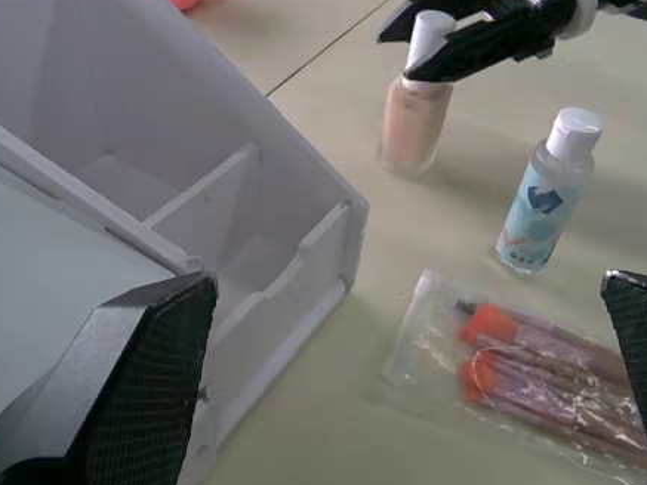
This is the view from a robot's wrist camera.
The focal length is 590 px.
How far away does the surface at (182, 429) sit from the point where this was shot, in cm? 8.6 cm.
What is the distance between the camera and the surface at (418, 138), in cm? 37.7 cm.
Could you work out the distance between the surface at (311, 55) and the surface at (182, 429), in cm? 45.9 cm.
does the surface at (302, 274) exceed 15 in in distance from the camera No.
